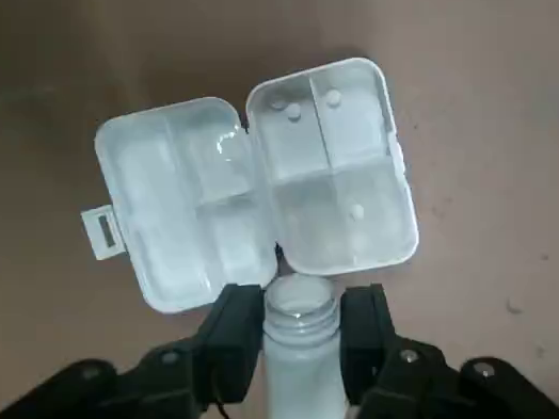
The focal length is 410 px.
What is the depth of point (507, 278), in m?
0.247
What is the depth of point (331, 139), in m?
0.219
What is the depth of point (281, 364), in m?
0.134
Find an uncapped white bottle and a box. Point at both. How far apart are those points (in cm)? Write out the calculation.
Uncapped white bottle: pixel (299, 369), depth ≈ 13.3 cm
Box: pixel (264, 180), depth ≈ 22.5 cm
Difference across the image ≈ 6.5 cm
Depth difference = 22.5 − 13.3 = 9.2 cm
Straight-line distance = √(difference across the image² + depth difference²) = √(6.5² + 9.2²) = 11.3 cm
